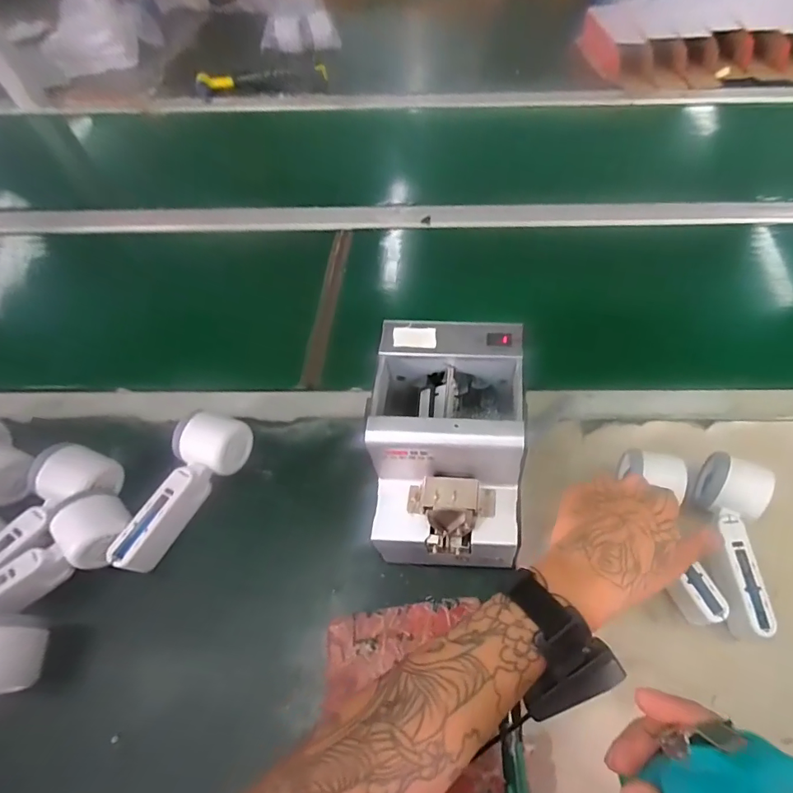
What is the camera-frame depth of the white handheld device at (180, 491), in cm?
47.8
